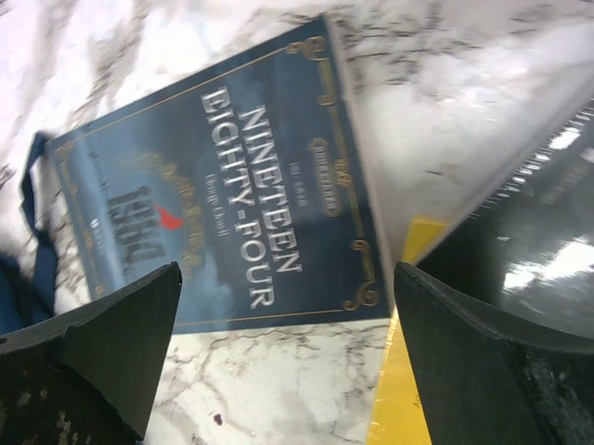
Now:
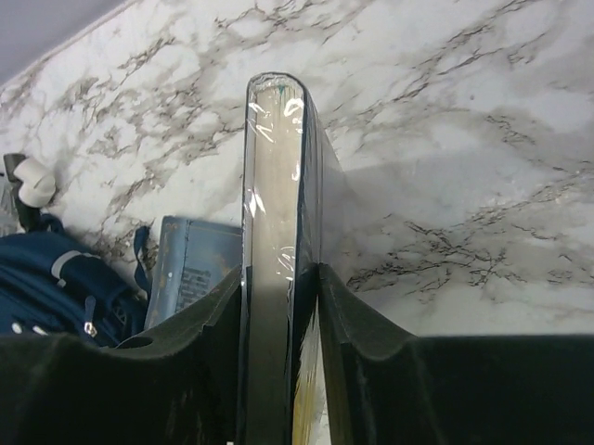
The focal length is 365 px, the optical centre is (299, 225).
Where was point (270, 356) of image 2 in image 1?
moved
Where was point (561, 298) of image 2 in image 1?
[538, 58]
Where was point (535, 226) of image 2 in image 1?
out of view
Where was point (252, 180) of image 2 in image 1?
moved
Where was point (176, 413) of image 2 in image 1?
on the gripper
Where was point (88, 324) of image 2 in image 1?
out of view
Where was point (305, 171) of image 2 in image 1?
moved
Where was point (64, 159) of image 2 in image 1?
out of view
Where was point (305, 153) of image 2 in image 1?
moved
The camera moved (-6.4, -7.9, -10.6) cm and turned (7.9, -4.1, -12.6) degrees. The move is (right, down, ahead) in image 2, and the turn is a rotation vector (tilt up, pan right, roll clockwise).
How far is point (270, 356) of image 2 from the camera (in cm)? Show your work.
Match in image 1: it moved, so can't triangulate
Depth by eye ~ 10.8 cm
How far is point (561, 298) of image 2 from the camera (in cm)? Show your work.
Match in image 1: (538, 58)
Lens distortion: small
With the camera's turn undone = (538, 58) rotated by (-7.9, 4.1, 12.6) degrees = (592, 166)
Parallax in y = 166 - 298 = -132 px
Pixels from centre = 166 - 225 = -59 px
Depth = (focal length * move down - pixels from centre * move ahead) / parallax = (365 * (-7.9) - (-59) * (-10.6)) / (-132) = (-2883.5 - 625.4) / (-132) = -3508.9 / (-132) = 26.6 cm
